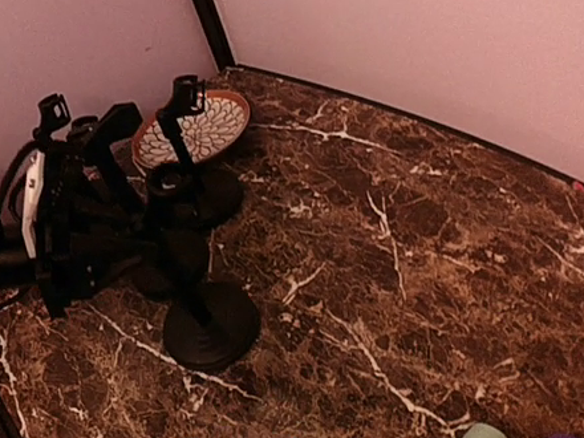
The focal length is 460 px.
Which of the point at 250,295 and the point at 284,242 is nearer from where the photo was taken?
the point at 250,295

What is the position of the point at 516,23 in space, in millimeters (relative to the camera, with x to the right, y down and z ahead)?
(283, -243, 487)

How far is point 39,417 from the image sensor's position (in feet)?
1.487

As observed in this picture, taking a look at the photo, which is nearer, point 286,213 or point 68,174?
point 68,174

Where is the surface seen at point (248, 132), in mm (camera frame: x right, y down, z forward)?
(-70, -143, 740)

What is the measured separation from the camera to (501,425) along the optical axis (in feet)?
1.213

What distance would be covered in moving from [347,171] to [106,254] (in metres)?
0.377

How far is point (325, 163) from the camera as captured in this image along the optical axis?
65.3 cm

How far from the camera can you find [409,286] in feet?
1.617

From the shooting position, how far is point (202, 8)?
2.812ft

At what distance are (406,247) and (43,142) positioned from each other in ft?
1.327

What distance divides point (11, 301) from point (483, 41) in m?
0.759

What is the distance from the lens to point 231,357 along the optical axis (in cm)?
46.6

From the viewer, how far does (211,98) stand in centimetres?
78.9

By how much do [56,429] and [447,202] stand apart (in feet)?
1.823

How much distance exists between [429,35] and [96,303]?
1.937 feet

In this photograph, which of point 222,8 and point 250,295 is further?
point 222,8

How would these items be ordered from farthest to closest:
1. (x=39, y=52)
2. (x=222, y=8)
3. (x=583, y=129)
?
(x=222, y=8)
(x=39, y=52)
(x=583, y=129)

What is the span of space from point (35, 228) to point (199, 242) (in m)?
0.291

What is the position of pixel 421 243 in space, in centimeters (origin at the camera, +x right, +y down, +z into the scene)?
(15.4, 2.8, 52.8)

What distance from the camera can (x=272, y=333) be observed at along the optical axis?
486mm

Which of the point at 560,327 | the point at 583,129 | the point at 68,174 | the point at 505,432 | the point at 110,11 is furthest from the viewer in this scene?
the point at 110,11

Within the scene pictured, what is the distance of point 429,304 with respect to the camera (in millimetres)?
472
